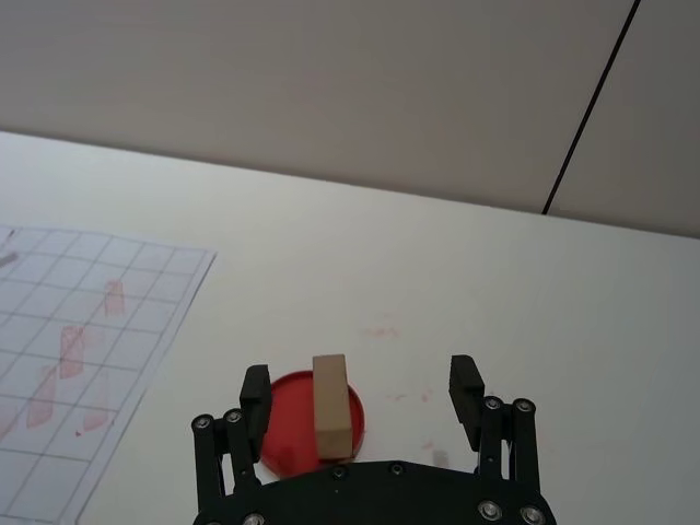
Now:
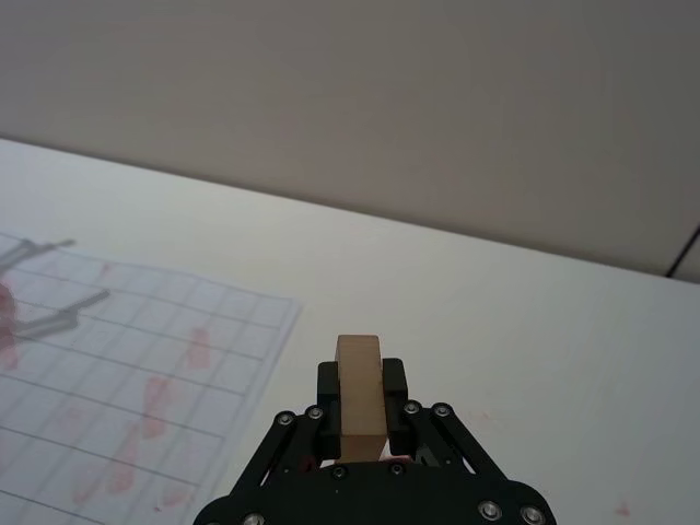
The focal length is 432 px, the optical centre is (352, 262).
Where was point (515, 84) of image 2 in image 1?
[396, 43]
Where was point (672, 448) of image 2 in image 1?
[534, 343]
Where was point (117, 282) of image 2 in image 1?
[25, 245]
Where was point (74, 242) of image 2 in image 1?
out of view
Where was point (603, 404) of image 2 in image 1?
[481, 315]
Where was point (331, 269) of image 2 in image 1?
[242, 222]
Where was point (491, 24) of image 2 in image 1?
out of view
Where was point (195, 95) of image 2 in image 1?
[95, 62]
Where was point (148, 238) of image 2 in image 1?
[56, 204]
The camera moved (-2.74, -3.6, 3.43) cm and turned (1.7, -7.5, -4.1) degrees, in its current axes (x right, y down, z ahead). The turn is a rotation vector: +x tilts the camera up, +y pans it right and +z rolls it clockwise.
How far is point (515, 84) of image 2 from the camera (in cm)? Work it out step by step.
In image 1: (396, 43)
Lens distortion: small
With the camera's turn undone = (396, 43) rotated by (-1.7, 7.5, 4.1) degrees = (469, 60)
Shift in x = 469 − 515 = -46 px
Pixels from centre = 469 − 352 = 117 px
Depth = (focal length × move right − pixels from centre × move ahead) ÷ shift = (432 × (-2.74) − 117 × 3.43) ÷ (-46) = (-1183.68 − 401.31) ÷ (-46) = -1584.99 ÷ (-46) = 34.5 cm
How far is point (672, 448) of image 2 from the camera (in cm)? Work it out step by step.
In image 1: (534, 343)
Lens distortion: small
With the camera's turn undone = (534, 343) rotated by (-1.7, 7.5, 4.1) degrees = (599, 378)
Shift in x = 599 − 672 = -73 px
Pixels from centre = 599 − 352 = 247 px
Depth = (focal length × move right − pixels from centre × move ahead) ÷ shift = (432 × (-2.74) − 247 × 3.43) ÷ (-73) = (-1183.68 − 847.21) ÷ (-73) = -2030.89 ÷ (-73) = 27.8 cm
